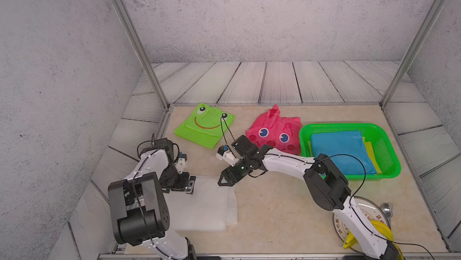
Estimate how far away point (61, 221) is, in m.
0.63
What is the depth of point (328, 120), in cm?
117.2
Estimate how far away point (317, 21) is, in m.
0.94
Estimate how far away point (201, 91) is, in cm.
120.9
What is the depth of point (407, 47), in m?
1.02
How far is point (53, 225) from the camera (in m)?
0.60
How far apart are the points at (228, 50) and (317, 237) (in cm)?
83.5
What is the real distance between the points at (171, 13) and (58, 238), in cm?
81.3
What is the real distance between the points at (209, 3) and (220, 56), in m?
0.23
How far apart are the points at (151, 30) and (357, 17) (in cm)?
84.3
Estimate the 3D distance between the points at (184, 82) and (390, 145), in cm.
99.0
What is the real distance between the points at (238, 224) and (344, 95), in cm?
83.3
